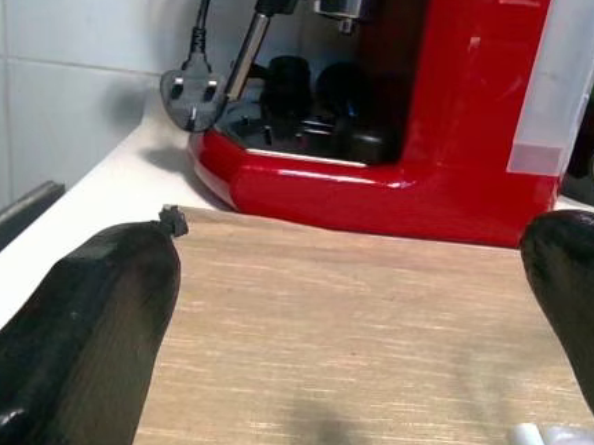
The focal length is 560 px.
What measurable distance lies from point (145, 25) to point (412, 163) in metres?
0.30

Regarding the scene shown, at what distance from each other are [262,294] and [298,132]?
177mm

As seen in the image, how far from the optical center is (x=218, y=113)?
1.206ft

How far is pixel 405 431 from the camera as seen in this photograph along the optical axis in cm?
19.3

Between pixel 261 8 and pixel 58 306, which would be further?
pixel 261 8

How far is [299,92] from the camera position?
0.48 metres

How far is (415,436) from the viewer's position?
7.59 inches

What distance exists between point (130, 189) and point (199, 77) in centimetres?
8.5

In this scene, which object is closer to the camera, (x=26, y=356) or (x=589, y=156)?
(x=26, y=356)

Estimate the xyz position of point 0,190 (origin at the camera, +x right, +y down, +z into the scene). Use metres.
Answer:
(-0.300, -0.033, 0.569)

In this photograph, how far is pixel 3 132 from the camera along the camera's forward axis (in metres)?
0.54

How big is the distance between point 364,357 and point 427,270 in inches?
3.78

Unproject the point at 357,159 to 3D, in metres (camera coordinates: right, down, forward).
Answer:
(0.039, -0.041, 0.358)

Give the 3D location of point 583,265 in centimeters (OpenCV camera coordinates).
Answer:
(4.3, 0.6, 8.3)

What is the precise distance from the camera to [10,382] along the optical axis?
0.197 feet

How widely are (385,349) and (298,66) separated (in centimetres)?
31.8

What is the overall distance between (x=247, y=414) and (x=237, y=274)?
91mm

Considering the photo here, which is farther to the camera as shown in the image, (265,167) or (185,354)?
(265,167)

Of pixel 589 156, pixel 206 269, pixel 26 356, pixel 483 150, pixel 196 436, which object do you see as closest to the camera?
pixel 26 356

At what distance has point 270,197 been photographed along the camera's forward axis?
1.122ft

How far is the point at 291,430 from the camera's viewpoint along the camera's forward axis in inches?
7.36

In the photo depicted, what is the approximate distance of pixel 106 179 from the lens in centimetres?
35.8

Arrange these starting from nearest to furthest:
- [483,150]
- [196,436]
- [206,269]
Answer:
[196,436] < [206,269] < [483,150]
